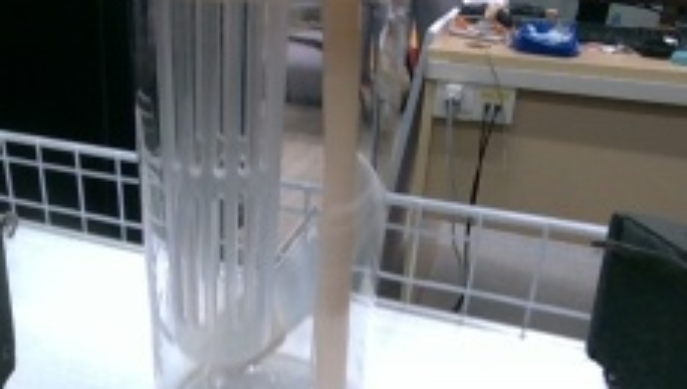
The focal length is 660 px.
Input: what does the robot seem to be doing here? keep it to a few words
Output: maybe reaching for the container or the utensils in it
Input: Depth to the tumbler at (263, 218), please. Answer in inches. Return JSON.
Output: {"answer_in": 6.5}
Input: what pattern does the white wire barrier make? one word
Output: grid
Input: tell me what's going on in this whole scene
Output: a tall clear container stands on a white surface, with a ribbed translucent utensil and a long tan stick inside it. a white wire barrier runs behind it, and dark gripper parts show at the left and right edges. further back there's a cluttered desk with cables plugged into sockets on its side.
